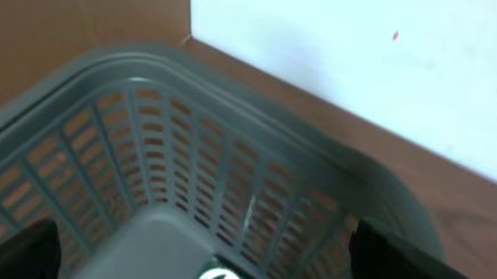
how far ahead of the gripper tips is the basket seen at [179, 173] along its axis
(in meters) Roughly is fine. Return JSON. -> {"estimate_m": 0.27}
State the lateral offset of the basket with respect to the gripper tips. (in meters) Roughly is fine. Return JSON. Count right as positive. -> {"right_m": -0.03}
